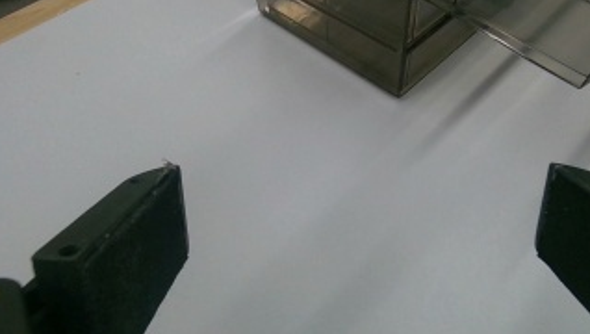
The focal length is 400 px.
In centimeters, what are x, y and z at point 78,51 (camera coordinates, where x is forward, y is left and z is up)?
(30.2, 15.8, 8.5)

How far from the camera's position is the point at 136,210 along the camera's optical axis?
7.7cm

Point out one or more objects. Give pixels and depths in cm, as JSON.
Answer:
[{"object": "box", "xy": [360, 21], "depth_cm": 22.0}]

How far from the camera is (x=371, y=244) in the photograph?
0.635 ft

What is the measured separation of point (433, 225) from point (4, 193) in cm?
23.6

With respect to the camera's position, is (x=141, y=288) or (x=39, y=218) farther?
(x=39, y=218)

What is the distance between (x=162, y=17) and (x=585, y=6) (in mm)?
278

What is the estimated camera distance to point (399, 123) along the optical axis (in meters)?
0.232

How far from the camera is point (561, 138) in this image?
0.214 metres

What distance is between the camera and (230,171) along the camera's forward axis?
0.227 metres

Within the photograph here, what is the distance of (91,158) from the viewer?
0.243 m

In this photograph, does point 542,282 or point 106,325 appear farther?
point 542,282

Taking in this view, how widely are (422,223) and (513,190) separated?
0.052m

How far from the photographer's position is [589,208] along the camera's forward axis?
0.077 meters

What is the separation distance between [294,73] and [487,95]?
12.1 centimetres

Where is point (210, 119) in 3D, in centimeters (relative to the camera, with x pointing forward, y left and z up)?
(25.0, 5.1, 2.9)

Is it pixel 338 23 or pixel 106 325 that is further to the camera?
pixel 338 23

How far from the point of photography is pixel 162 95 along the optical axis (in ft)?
0.874
